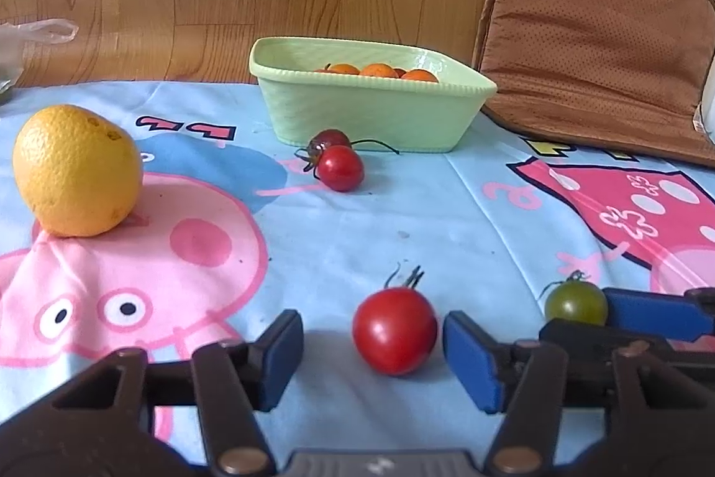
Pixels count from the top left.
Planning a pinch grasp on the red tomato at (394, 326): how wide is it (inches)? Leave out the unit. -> 1.1
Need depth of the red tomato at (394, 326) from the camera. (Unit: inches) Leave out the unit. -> 5.6
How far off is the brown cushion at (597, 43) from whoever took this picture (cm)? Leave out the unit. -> 49.5
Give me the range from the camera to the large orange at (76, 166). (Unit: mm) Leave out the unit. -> 161
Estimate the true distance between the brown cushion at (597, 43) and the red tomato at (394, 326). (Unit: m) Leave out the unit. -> 0.502
